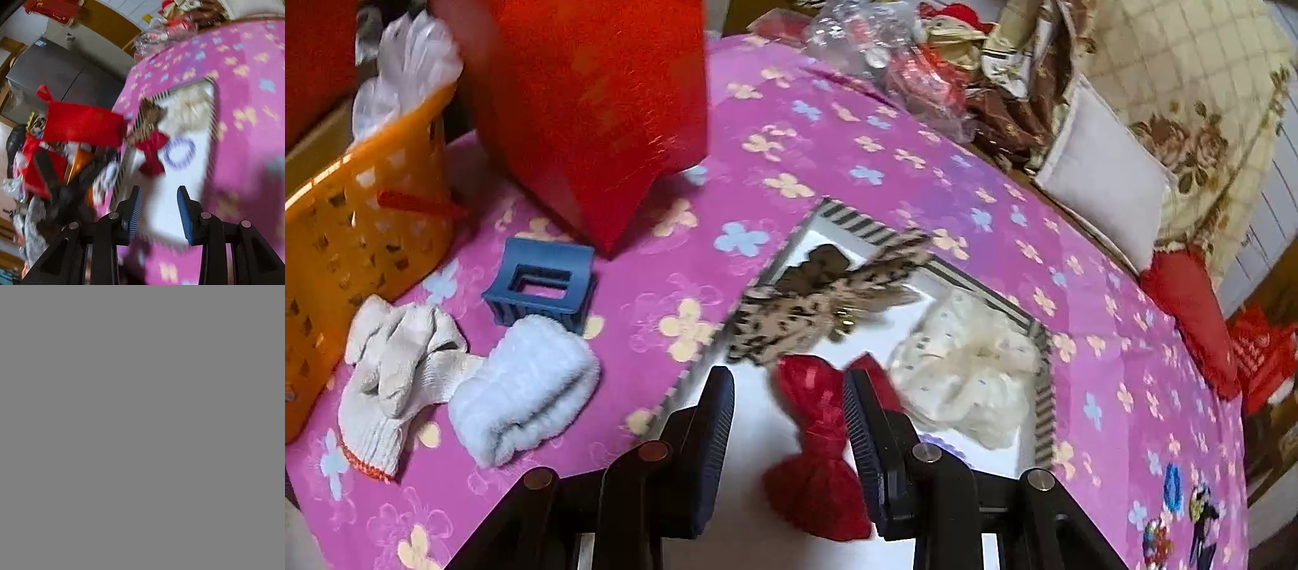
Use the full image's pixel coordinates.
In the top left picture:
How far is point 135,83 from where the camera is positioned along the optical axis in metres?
0.605

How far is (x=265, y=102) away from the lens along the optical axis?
0.503 feet

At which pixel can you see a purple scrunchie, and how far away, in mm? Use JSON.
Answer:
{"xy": [179, 153], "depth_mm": 255}

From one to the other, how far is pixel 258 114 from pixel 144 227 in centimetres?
30.7

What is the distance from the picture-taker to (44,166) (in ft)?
0.538

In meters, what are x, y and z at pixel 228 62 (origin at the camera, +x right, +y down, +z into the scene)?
(0.212, -0.215, 0.253)

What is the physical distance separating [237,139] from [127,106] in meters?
0.482

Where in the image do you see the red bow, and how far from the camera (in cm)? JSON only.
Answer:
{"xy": [151, 153], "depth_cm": 30.1}

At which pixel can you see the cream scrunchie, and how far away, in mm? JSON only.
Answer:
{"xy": [188, 107], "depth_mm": 253}

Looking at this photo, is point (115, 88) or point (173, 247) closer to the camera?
point (173, 247)

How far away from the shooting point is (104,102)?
1300 mm

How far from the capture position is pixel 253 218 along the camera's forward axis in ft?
0.360

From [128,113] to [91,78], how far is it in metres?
0.956

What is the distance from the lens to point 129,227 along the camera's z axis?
66mm

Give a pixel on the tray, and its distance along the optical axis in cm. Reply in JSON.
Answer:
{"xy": [199, 153], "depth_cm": 22.3}

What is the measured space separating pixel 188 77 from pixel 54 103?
408mm

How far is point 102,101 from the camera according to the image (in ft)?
4.202

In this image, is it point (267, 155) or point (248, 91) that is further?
point (248, 91)

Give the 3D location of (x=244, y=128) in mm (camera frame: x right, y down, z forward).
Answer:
(166, -28, 174)

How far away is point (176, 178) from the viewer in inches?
9.27

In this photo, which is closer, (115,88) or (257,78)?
(257,78)
